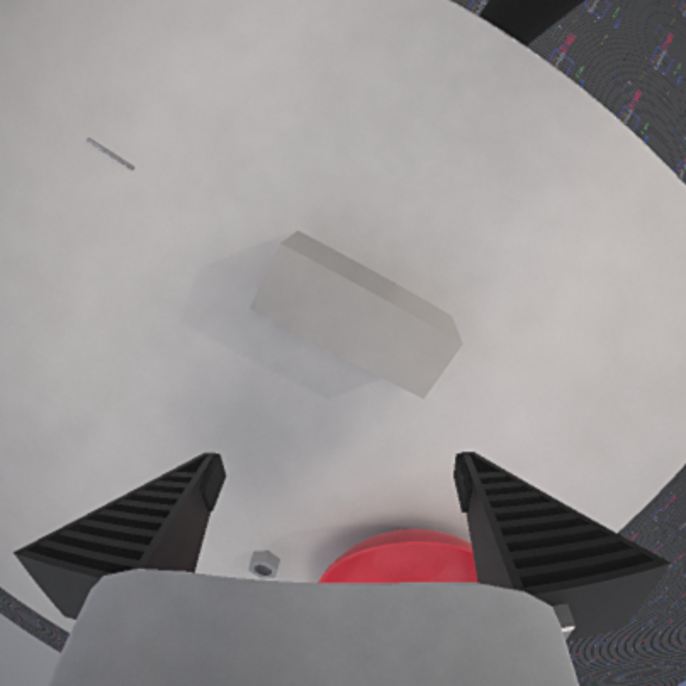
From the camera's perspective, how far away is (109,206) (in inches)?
9.52

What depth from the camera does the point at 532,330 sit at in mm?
248

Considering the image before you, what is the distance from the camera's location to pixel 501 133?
0.671ft

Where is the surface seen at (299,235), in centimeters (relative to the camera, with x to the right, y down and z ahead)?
(-2.4, -6.0, 23.1)

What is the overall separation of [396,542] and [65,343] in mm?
288

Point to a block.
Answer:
(357,314)

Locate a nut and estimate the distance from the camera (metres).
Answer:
(264,559), 0.342 metres

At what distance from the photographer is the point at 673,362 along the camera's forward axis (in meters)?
0.244

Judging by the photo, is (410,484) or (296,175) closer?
(296,175)

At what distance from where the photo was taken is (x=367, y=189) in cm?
22.6

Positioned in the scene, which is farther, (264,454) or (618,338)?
(264,454)

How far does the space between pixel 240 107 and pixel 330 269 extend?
0.111 m

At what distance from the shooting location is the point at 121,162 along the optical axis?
0.745 ft

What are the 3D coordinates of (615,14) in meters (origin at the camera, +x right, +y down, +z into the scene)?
(0.666, -0.834, 0.692)

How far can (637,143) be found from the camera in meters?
0.193

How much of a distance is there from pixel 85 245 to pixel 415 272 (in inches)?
8.69

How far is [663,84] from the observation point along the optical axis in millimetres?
742

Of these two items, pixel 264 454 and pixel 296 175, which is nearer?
pixel 296 175

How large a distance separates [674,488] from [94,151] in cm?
187.7
